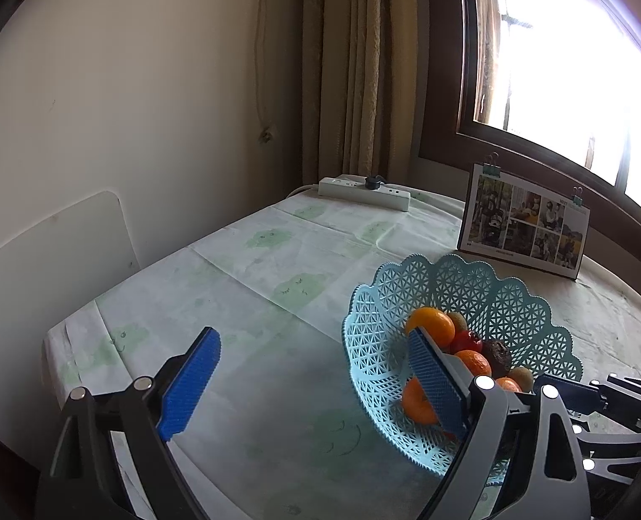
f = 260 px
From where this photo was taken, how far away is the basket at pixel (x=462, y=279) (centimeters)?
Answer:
23.8 cm
